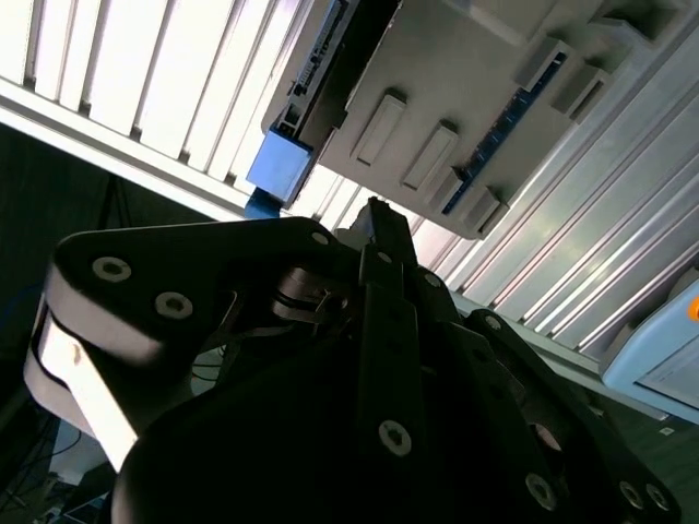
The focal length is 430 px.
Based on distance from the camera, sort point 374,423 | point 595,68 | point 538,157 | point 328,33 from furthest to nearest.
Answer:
point 538,157, point 595,68, point 328,33, point 374,423

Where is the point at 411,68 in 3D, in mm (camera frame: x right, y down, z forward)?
(45, -135, 305)

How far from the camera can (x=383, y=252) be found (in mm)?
128

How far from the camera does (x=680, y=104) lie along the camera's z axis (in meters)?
0.32

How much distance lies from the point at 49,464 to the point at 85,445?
0.25 m

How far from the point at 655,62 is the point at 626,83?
0.069ft

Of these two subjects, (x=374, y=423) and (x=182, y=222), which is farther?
(x=182, y=222)

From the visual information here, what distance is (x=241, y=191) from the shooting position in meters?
0.37

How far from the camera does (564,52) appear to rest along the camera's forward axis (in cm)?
27.9

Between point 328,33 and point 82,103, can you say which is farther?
point 82,103

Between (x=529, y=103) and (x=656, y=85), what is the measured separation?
0.10 metres

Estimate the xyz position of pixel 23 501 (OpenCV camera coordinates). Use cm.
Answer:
(-151.4, 113.4, 199.9)

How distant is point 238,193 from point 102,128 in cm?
11.6

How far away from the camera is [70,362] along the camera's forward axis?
0.255ft

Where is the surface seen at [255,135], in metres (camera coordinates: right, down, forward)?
(-0.074, -0.097, 0.342)

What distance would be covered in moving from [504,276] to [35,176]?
131.2cm

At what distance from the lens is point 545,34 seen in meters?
0.29

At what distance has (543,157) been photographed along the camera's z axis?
33.8 centimetres

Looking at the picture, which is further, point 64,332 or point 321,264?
point 321,264

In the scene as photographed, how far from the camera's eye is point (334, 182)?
361 millimetres

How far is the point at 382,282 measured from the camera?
0.11m

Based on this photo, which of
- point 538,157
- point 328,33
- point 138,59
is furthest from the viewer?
point 538,157
